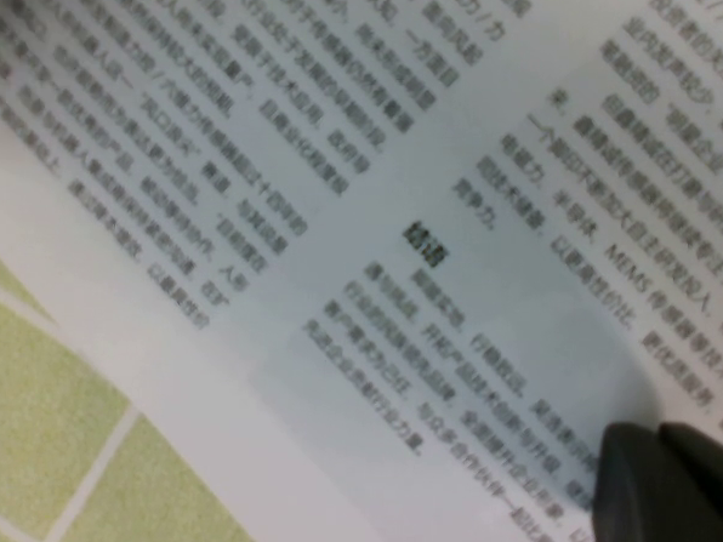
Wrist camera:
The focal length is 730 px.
- the point at (664, 358) depth: 0.123 m
- farther from viewpoint the point at (56, 347) vs the point at (654, 85): the point at (56, 347)
- the point at (585, 371) distance from lens: 0.126 m
- depth of the point at (90, 155): 0.139 m
